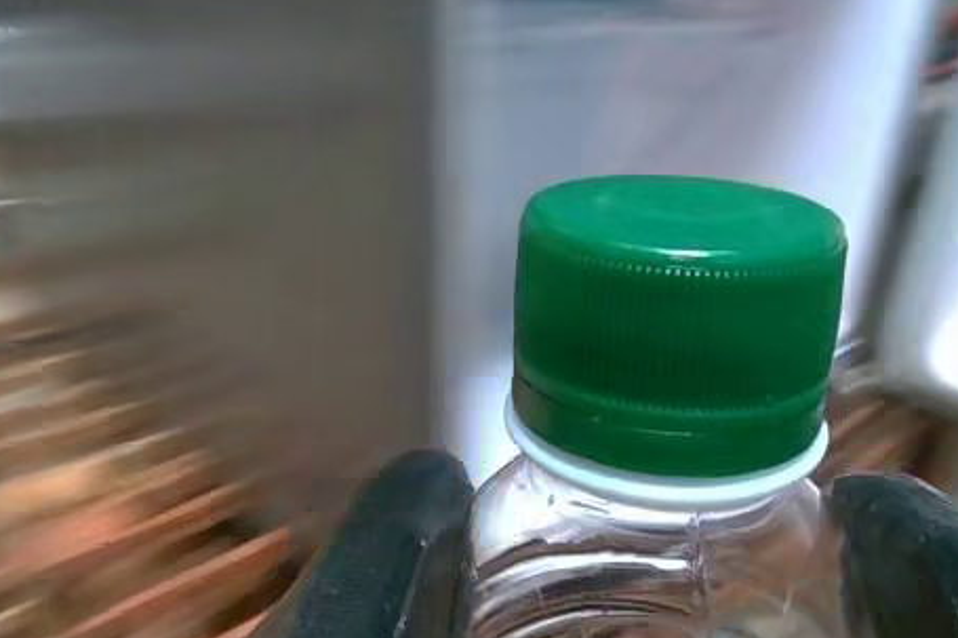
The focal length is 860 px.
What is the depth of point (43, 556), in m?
0.389
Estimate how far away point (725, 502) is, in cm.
7.8
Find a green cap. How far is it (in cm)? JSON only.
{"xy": [681, 300], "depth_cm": 6.8}
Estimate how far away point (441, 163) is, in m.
0.240
